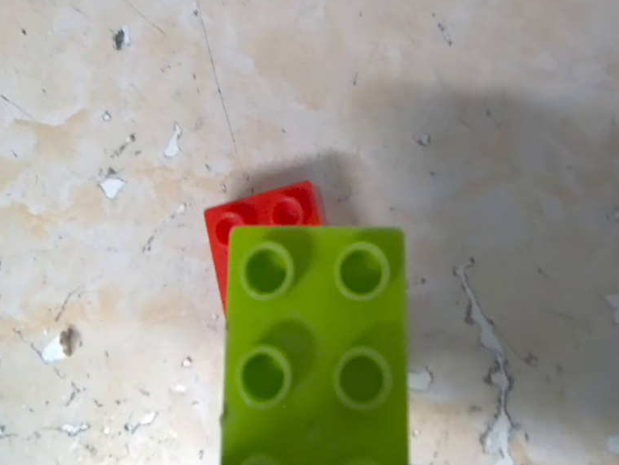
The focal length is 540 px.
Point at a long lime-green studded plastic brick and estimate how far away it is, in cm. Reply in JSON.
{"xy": [318, 382], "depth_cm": 8.7}
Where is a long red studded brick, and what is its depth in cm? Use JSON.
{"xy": [259, 210], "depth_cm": 15.4}
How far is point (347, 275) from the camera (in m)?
0.091
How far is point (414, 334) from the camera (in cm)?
15.8
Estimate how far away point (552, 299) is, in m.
0.153
